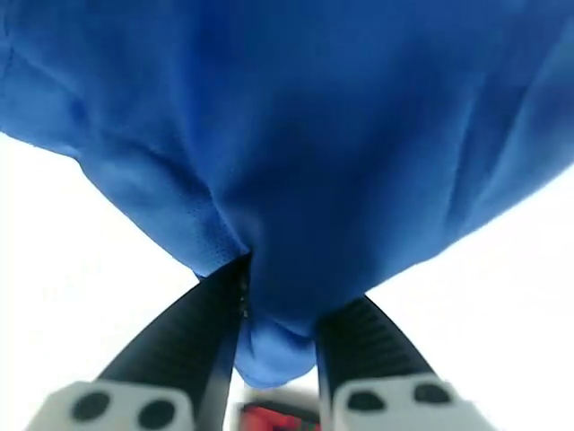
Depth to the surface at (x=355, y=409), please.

7.2 cm.

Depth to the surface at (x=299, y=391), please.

20.8 cm.

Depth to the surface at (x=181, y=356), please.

8.9 cm.

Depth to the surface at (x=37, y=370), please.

23.2 cm.

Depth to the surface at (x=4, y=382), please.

24.2 cm.

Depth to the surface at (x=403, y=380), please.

7.9 cm.

